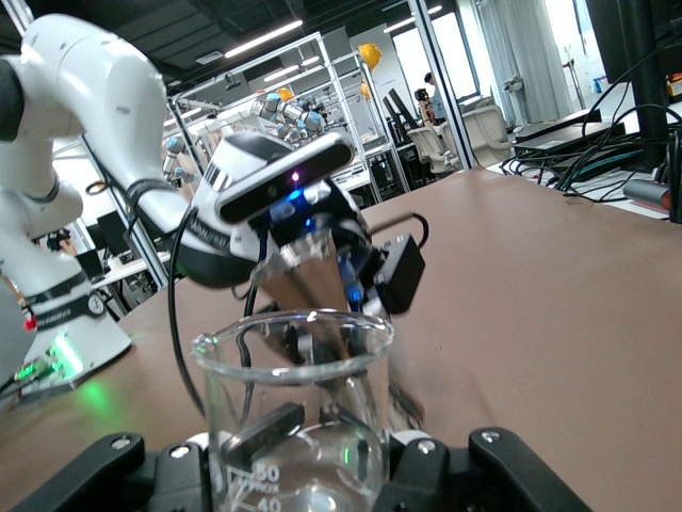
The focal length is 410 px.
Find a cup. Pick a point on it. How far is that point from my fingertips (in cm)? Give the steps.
Where the fingertips would meet: at (316, 407), depth ≈ 16.4 cm
Cup: at (296, 400), depth ≈ 9.7 cm
Forward = object depth − fingertip depth = 9.7 − 16.4 = -6.7 cm
Right of the fingertips ≈ 0.0 cm
Down from the fingertips ≈ -2.6 cm
Distance = √(forward² + right² + down²) = √((-6.7)² + 0.0² + (-2.6)²) = 7.2 cm
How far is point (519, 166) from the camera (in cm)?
109.0
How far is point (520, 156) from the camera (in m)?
1.121
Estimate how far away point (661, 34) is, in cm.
71.1
